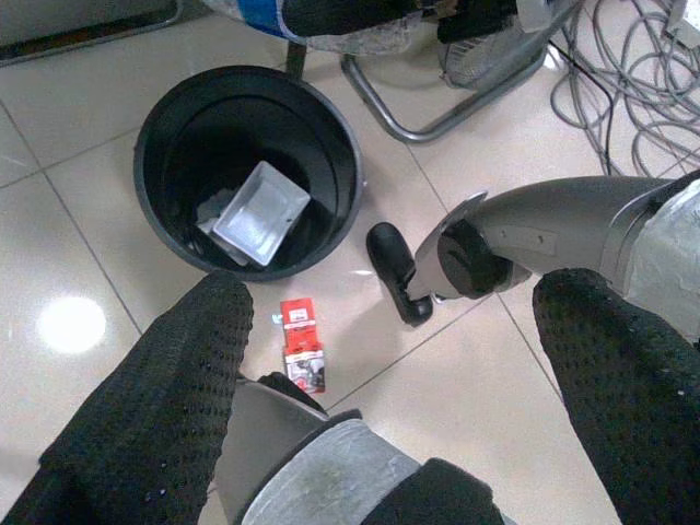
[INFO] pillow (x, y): Not in the image
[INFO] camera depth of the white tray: 68.5 cm
